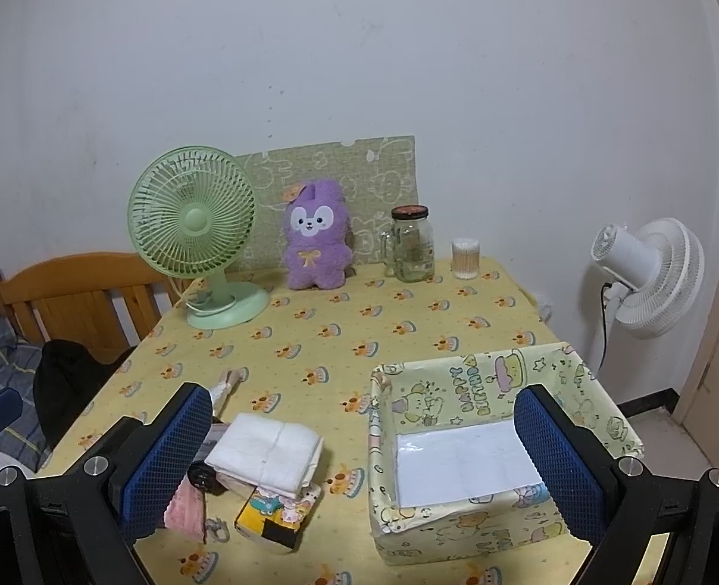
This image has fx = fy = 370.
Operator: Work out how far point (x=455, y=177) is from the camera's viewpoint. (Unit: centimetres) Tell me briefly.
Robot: 74.8 centimetres, roughly.
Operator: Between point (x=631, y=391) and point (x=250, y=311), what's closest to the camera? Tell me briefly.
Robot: Point (x=250, y=311).
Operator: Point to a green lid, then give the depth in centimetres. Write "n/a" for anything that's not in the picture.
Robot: n/a
